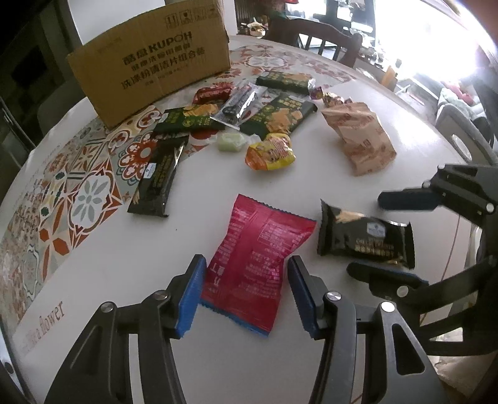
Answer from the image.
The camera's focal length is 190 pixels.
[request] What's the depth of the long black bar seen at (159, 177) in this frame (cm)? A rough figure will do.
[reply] About 15 centimeters.
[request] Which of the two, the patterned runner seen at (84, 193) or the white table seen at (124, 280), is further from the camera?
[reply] The patterned runner is the more distant one.
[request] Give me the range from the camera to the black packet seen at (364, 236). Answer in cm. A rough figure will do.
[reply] The depth is 12 centimeters.
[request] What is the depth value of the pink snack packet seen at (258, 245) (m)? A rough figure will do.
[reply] That's 0.11 meters.
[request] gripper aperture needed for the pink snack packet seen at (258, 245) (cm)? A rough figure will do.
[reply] 4 centimeters or so.
